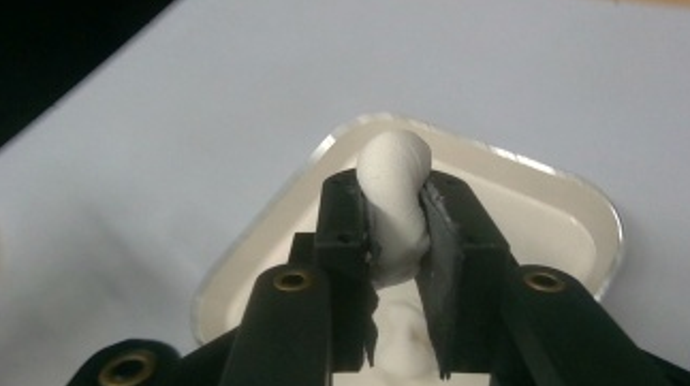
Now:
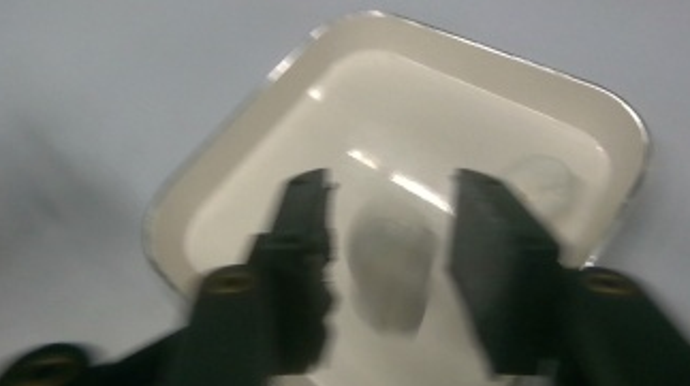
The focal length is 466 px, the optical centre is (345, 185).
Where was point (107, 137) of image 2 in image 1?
[160, 227]
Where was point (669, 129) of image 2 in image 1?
[646, 208]
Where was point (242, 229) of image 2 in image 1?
hidden
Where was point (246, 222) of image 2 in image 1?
hidden
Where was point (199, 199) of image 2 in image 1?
[239, 282]
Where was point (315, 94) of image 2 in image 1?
hidden
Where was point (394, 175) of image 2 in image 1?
hidden
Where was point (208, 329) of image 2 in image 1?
on the gripper
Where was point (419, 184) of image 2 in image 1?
hidden
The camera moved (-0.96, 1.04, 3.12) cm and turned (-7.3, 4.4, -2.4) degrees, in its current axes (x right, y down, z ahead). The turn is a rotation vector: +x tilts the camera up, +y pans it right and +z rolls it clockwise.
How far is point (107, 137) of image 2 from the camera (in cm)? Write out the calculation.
Same point in image 1: (160, 227)
Lens distortion: small
Corrected for the turn = (160, 227) rotated by (7.3, -4.4, 2.4) degrees = (117, 159)
Shift in y = 159 - 137 = 22 px
Pixels from centre = 159 - 185 = -26 px
Depth = (focal length * move down - pixels from centre * move ahead) / shift = (466 * 1.04 - (-26) * 3.12) / 22 = (484.64 - (-81.12)) / 22 = 565.76 / 22 = 25.7 cm
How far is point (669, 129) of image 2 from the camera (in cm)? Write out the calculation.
Same point in image 1: (646, 208)
Lens distortion: small
Corrected for the turn = (646, 208) rotated by (7.3, -4.4, 2.4) degrees = (598, 160)
Shift in x = 598 - 669 = -71 px
Pixels from centre = 598 - 345 = 253 px
Depth = (focal length * move right - pixels from centre * move ahead) / shift = (466 * (-0.96) - 253 * 3.12) / (-71) = (-447.36 - 789.36) / (-71) = -1236.72 / (-71) = 17.4 cm
